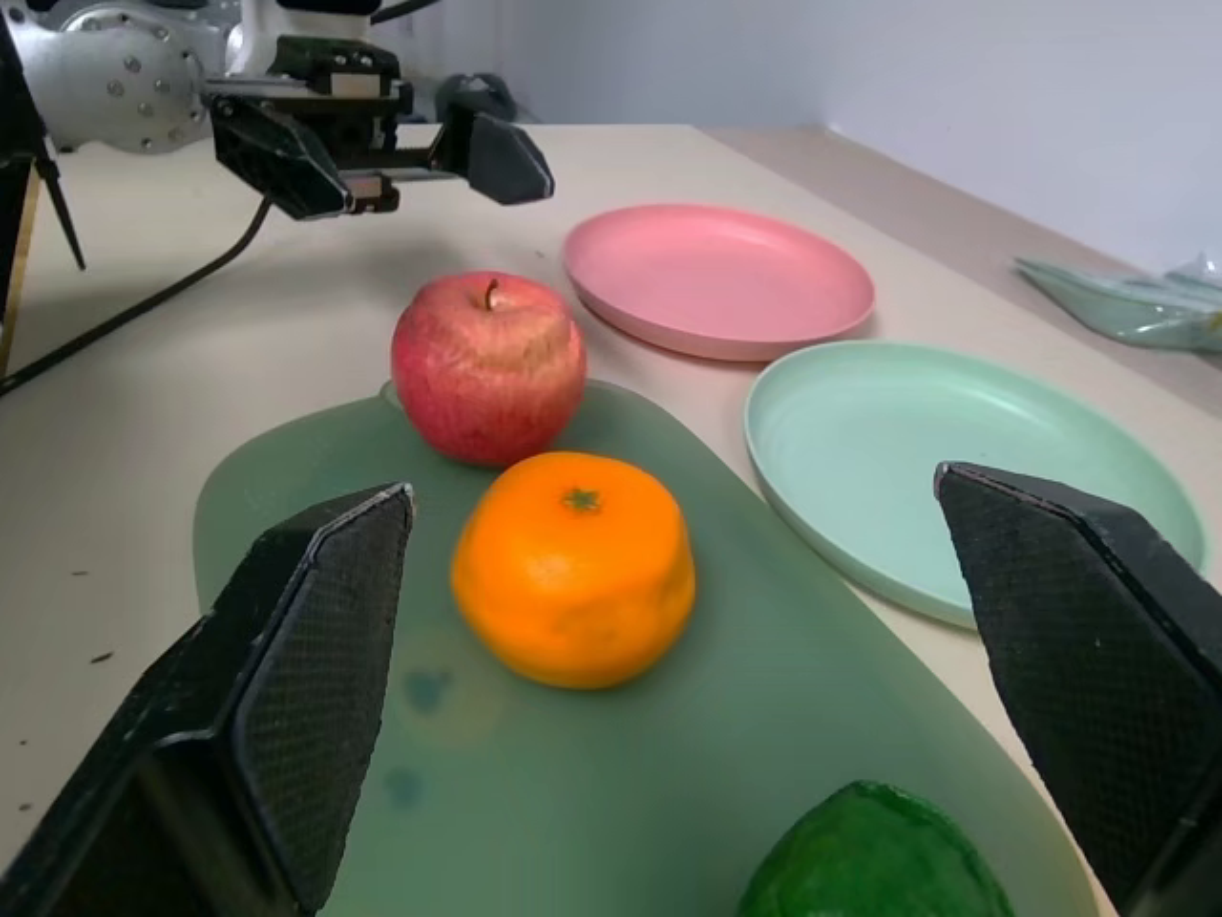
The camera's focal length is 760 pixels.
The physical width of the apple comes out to 0.074 metres.
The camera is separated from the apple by 0.273 metres.
